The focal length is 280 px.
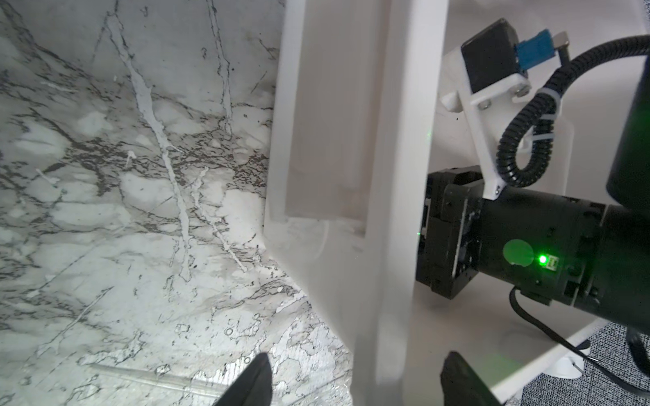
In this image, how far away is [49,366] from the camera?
0.175 meters

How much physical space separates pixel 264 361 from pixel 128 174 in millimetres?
153

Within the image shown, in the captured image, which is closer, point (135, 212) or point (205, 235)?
point (135, 212)

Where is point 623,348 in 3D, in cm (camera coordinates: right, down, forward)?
(60.0, 27.3, 47.6)

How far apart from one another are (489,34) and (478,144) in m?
0.058

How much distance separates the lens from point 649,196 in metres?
0.094

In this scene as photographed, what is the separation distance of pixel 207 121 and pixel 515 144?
0.199 m

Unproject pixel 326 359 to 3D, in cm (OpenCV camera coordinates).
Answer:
(0.3, 14.8, 27.5)

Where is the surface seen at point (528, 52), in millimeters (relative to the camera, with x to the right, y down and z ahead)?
(115, -80, 145)

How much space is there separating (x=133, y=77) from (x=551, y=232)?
254mm

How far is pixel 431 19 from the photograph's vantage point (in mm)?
68

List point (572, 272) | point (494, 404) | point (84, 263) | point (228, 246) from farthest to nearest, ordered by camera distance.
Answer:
1. point (228, 246)
2. point (84, 263)
3. point (572, 272)
4. point (494, 404)

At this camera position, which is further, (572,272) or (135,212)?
(135,212)

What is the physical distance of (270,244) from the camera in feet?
0.695

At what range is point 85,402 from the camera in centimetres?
18.4

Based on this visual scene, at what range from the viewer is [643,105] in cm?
9.2

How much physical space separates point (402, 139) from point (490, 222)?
121 millimetres

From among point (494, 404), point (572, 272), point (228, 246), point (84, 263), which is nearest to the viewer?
point (494, 404)

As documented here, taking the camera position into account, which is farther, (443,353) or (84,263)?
(84,263)

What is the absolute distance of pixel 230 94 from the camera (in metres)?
0.211

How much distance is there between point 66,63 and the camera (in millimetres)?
169

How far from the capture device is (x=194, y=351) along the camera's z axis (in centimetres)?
21.3

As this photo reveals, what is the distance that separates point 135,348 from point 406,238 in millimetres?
208
